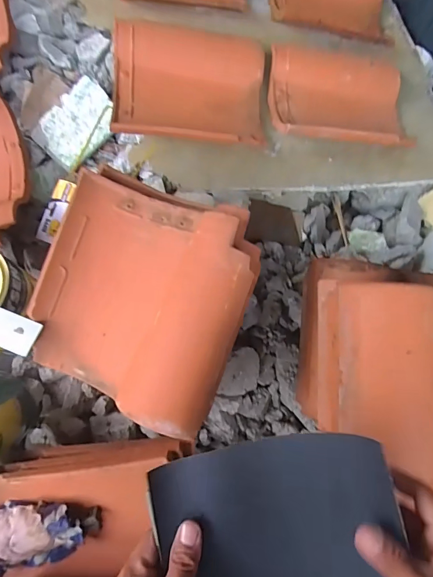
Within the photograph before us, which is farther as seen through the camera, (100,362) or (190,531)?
(100,362)

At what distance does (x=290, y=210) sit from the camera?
894mm

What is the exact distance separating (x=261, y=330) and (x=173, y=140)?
0.43 meters

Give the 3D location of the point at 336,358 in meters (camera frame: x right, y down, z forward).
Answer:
(0.165, 0.096, 0.503)

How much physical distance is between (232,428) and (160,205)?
468 millimetres

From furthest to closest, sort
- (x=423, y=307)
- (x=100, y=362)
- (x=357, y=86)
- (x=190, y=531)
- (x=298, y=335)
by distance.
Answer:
(x=357, y=86)
(x=298, y=335)
(x=100, y=362)
(x=423, y=307)
(x=190, y=531)

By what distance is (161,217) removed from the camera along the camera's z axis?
0.61m

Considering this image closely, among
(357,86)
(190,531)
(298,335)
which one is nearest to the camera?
(190,531)

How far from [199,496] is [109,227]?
42.7 centimetres

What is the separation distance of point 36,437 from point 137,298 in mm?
416

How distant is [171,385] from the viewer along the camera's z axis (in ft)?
1.72

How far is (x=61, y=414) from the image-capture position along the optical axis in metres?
0.73

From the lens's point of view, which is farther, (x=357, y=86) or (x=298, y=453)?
(x=357, y=86)

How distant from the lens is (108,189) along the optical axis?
0.60 m

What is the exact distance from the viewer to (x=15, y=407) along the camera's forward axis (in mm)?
696

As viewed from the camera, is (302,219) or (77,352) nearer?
(77,352)

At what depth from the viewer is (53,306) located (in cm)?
59.1

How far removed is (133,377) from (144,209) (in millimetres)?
273

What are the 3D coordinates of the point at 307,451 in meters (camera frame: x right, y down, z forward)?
(0.083, 0.149, 0.336)

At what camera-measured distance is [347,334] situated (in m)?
0.48

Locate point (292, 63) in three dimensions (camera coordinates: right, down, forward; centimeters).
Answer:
(17.5, -51.8, 84.5)

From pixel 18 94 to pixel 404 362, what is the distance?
3.284ft

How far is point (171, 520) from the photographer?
333 millimetres
